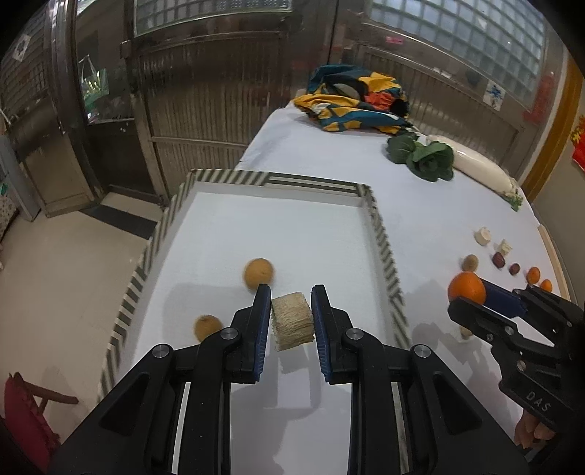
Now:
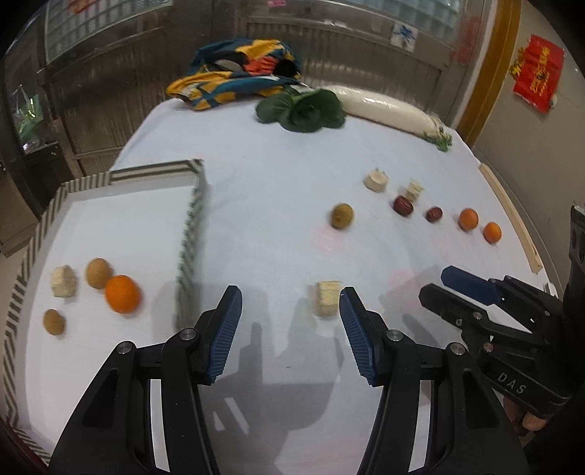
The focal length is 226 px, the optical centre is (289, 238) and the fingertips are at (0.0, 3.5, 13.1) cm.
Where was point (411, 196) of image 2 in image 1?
[503, 252]
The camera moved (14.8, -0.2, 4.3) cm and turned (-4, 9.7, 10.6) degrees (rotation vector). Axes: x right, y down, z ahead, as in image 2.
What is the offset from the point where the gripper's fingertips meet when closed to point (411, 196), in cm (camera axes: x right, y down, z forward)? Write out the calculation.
Match in image 1: (503, 252)
Lens distortion: too large to triangulate
Estimated depth: about 26.5 cm
Right of the camera: about 16.2 cm
Down from the camera: about -5.7 cm
From the fingertips = (right, down, depth) - fingertips = (16.2, -5.7, 26.5) - (0.0, 3.5, 13.1) = (16.2, -9.2, 13.4) cm
Between the fingers? no
